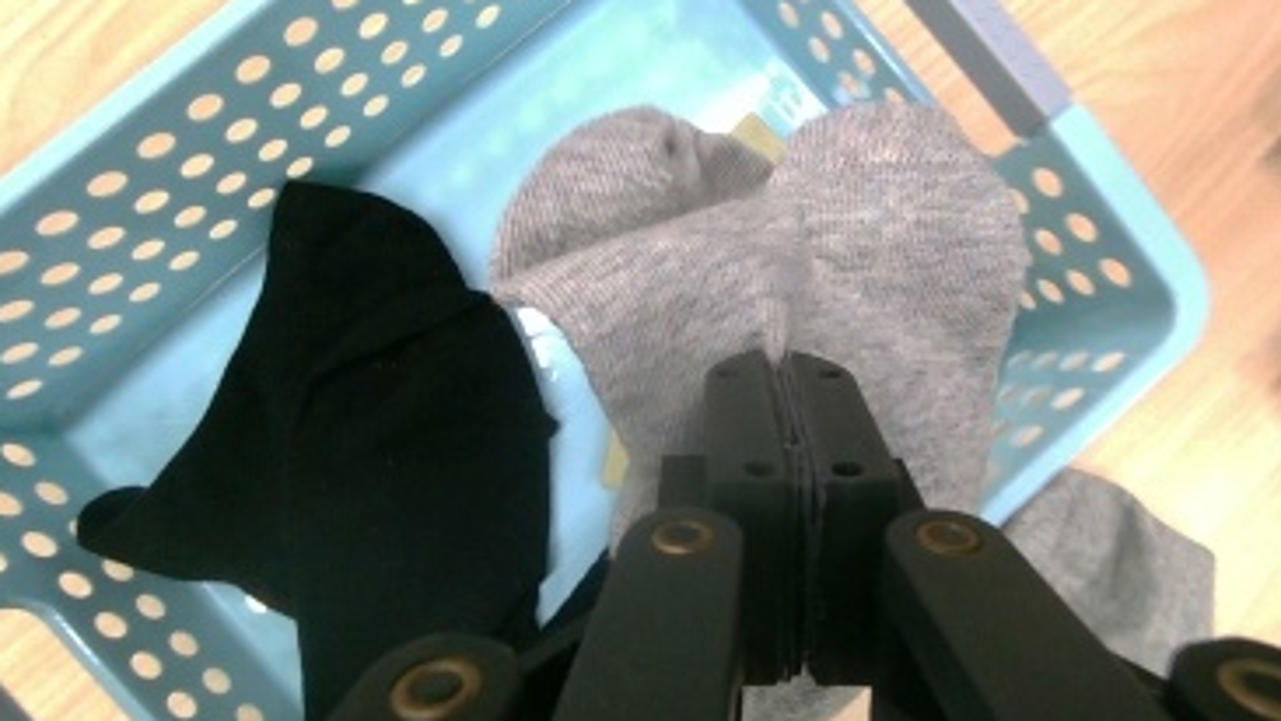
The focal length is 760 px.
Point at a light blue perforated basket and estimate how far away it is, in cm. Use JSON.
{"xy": [134, 141], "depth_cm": 18.2}
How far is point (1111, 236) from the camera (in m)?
0.195
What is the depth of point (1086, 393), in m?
0.194
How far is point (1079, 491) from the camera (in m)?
0.268
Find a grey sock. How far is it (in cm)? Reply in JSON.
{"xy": [869, 246], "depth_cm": 11.3}
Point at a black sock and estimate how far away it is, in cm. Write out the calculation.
Pixel: (376, 404)
Edges: (218, 386), (536, 584)
Span in the image = sqrt((536 - 218)**2 + (584 - 386)**2) = 375 px
Actual span ~ 12.0 cm
Depth = focal length * actual span / span in the image = 760 * 12.0 / 375 = 24.3 cm
